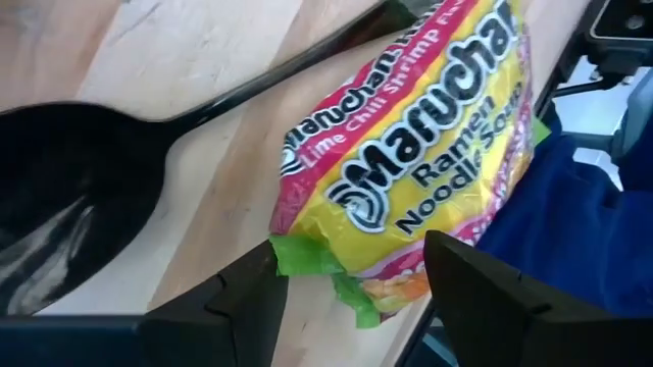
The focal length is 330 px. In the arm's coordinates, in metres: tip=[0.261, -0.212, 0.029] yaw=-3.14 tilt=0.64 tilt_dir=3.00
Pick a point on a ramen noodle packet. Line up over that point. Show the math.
Ramen noodle packet: at (418, 174)
Going straight down, the gripper lands at: (359, 244)
Offset right in the image ≈ 0.015 m
Offset up in the image ≈ 0.024 m
Image right, in the arm's axes = (cos(yaw), sin(yaw)) = (cos(-3.14), sin(-3.14)) = (-1.000, -0.002)
Image up, in the arm's axes = (-sin(yaw), cos(yaw)) = (0.002, -1.000)
Move = offset right · image right + offset up · image up = 0.015 · (-1.000, -0.002) + 0.024 · (0.002, -1.000) = (-0.015, -0.024) m
Goal = tip + move = (0.261, -0.212) + (-0.015, -0.024) = (0.246, -0.236) m
Length of the move = √((-0.015)² + (-0.024)²) = 0.028 m
Lined up already (within 0.02 m)? 0.028 ≥ 0.02, so no
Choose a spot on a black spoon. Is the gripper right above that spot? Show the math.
Black spoon: at (70, 194)
Going straight down, the gripper lands at: (359, 244)
Offset right in the image ≈ -0.071 m
Offset up in the image ≈ 0.028 m
Image right, in the arm's axes = (cos(yaw), sin(yaw)) = (cos(-3.14), sin(-3.14)) = (-1.000, -0.002)
Image up, in the arm's axes = (-sin(yaw), cos(yaw)) = (0.002, -1.000)
Move = offset right · image right + offset up · image up = -0.071 · (-1.000, -0.002) + 0.028 · (0.002, -1.000) = (0.071, -0.028) m
Goal = tip + move = (0.261, -0.212) + (0.071, -0.028) = (0.332, -0.240) m
Length of the move = √(0.071² + (-0.028)²) = 0.076 m
Lined up (within 0.02 m)? 0.076 ≥ 0.02, so no
